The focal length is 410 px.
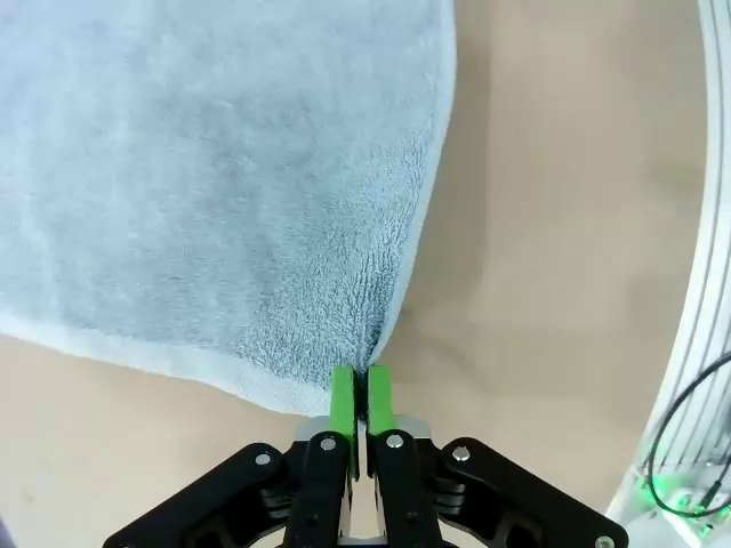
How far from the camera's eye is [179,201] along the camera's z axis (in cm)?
19.3

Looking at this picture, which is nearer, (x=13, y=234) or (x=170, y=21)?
(x=170, y=21)

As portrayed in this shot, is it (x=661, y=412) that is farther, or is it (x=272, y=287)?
(x=661, y=412)

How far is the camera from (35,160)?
194 mm

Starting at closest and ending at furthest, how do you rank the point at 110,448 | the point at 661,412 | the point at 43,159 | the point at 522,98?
the point at 522,98, the point at 43,159, the point at 110,448, the point at 661,412

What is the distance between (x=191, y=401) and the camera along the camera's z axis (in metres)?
0.219

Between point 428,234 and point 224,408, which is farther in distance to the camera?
point 224,408

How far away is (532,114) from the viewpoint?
6.72 inches

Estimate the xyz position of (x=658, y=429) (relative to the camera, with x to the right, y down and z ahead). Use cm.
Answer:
(31.5, 16.0, 34.4)

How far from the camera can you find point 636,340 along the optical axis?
0.190 metres

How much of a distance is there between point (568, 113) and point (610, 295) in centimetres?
9.3

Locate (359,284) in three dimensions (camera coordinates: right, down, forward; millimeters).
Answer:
(-2, 2, 181)

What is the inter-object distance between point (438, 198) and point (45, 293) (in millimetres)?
248

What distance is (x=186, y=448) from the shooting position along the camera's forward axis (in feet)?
0.749

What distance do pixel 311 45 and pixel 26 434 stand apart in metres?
0.363

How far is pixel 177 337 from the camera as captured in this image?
211 mm

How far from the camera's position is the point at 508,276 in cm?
18.9

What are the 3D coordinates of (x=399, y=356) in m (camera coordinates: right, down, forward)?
(0.017, 0.038, 0.203)

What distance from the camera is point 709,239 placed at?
11.80 inches

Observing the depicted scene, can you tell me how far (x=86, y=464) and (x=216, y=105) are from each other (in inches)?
10.81

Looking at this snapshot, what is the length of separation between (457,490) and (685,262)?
186mm

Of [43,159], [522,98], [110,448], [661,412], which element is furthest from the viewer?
[661,412]
